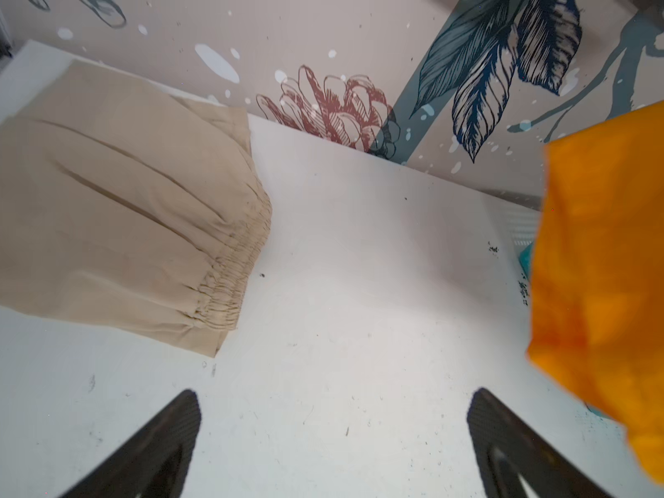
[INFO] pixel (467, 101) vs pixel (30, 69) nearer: pixel (30, 69)
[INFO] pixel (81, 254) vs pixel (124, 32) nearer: pixel (81, 254)
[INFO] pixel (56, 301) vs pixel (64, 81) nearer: pixel (56, 301)
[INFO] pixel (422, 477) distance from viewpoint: 33 centimetres
